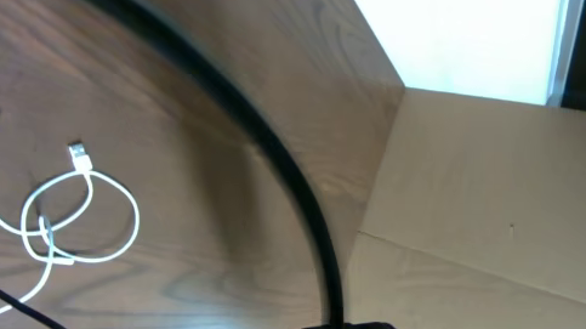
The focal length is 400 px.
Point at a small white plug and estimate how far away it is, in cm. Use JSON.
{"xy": [81, 159], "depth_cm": 38.7}
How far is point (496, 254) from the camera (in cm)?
90.1
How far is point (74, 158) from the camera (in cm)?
38.1
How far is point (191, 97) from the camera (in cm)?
47.9
